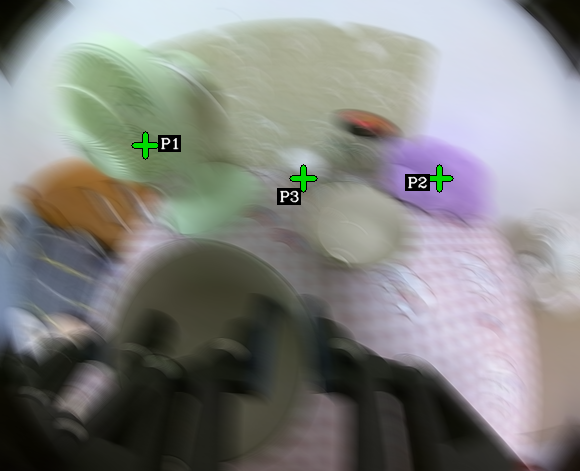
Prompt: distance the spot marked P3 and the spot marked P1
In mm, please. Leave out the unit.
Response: 216

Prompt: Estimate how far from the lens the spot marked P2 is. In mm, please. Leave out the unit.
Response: 287

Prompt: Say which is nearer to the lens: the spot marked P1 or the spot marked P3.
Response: spot marked P1

